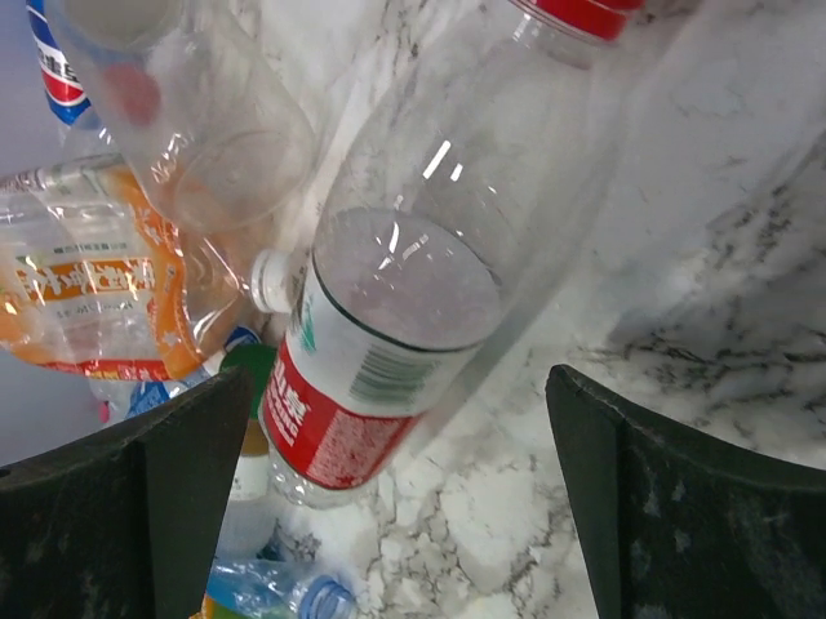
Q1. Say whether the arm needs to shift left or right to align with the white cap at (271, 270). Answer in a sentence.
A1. Aligning the TCP with the white cap at (271, 270) requires a shift to the left.

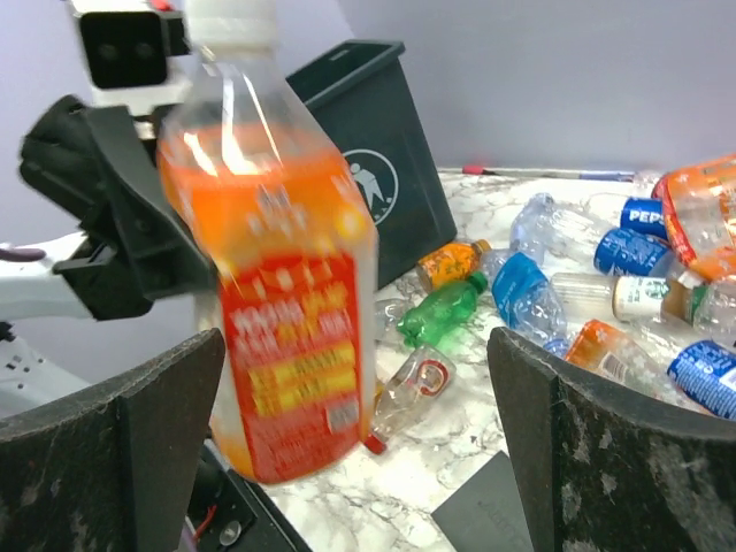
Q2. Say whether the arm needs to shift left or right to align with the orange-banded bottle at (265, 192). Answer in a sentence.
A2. Aligning the TCP with the orange-banded bottle at (265, 192) requires a shift to the left.

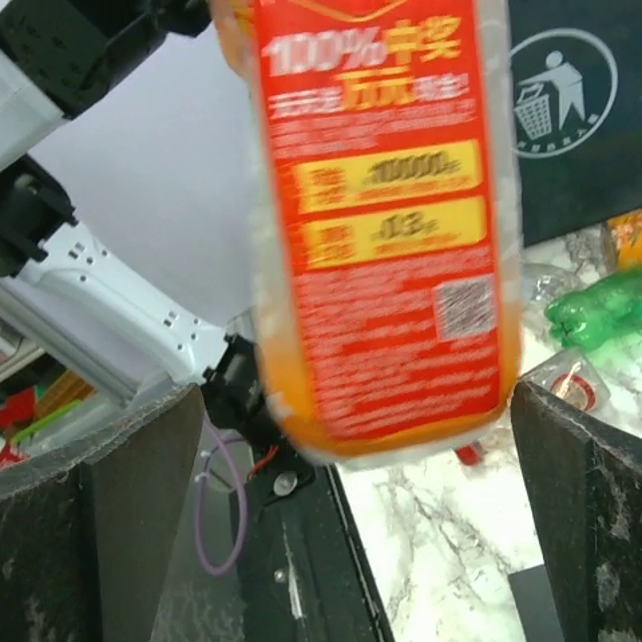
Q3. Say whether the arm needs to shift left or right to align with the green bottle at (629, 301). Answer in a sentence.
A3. Aligning the TCP with the green bottle at (629, 301) requires a shift to the right.

